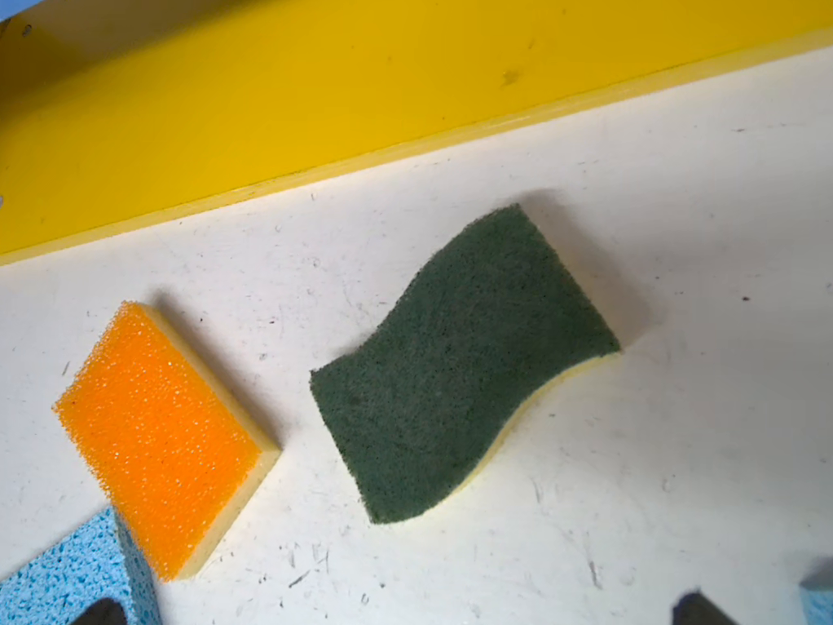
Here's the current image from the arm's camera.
More than 1 in wide: is that true of the dark green wavy-edged sponge at column 491, row 325? True or false?
True
How long is the dark green wavy-edged sponge at column 491, row 325 in actual size? Reply in plain English.
My estimate is 4 in.
Can you tell whether the orange-topped sponge at column 170, row 444 is broader than 5 in? True or false?
False
which one closer to camera, the dark green wavy-edged sponge at column 491, row 325 or the orange-topped sponge at column 170, row 444? Reply in plain English.
The dark green wavy-edged sponge is closer to the camera.
